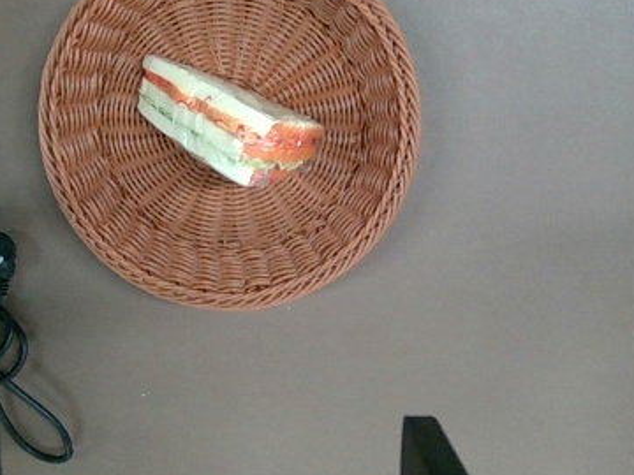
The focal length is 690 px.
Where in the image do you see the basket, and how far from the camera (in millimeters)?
(231, 238), 581 millimeters

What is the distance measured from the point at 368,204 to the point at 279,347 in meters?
0.164

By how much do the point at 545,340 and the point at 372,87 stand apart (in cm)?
28.4

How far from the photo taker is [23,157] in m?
0.565

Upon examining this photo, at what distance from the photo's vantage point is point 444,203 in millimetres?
603

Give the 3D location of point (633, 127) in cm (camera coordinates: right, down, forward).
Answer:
(26.7, -9.4, 59.9)

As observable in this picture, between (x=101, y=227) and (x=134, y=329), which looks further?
(x=134, y=329)

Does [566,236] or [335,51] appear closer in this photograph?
[335,51]

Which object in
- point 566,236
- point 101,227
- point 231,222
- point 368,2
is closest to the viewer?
point 368,2

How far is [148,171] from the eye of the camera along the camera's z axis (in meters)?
0.562

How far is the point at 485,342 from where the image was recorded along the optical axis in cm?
63.8

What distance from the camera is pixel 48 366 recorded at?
61.3 centimetres

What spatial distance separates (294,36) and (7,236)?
29.8 cm

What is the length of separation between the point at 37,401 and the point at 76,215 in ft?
0.680

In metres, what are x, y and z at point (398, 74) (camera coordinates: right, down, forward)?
(0.060, -0.122, 0.512)

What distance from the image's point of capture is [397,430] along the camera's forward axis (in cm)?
65.4

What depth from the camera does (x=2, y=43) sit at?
540 millimetres

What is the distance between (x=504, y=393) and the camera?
2.139 feet
